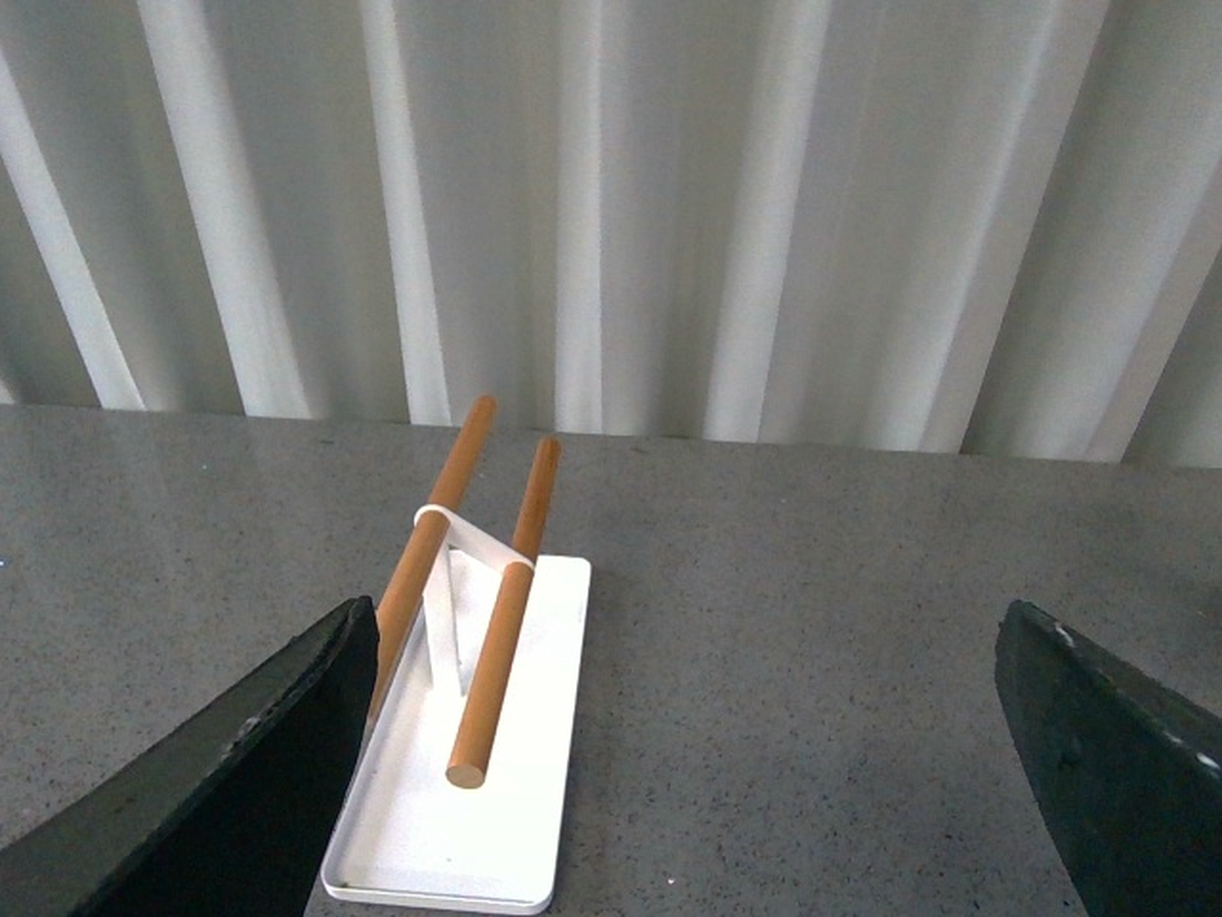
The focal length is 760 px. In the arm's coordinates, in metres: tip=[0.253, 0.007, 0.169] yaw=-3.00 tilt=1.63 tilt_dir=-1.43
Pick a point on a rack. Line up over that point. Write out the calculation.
Rack: at (470, 763)
Where the gripper would land: below the image
Gap right in the image ≈ -0.055 m
Gap up in the image ≈ 0.119 m
Image right, in the arm's axes = (cos(yaw), sin(yaw)) = (cos(-3.00), sin(-3.00)) = (-0.990, -0.141)
Image up, in the arm's axes = (-sin(yaw), cos(yaw)) = (0.141, -0.990)
Move = gap right × image right + gap up × image up = -0.055 × (-0.990, -0.141) + 0.119 × (0.141, -0.990) = (0.071, -0.110) m
New position = tip + move = (0.253, 0.007) + (0.071, -0.110) = (0.324, -0.103) m
Distance to move = √(0.071² + (-0.110)²) = 0.131 m
Already lined up (within 0.02 m)? 0.131 ≥ 0.02, so no
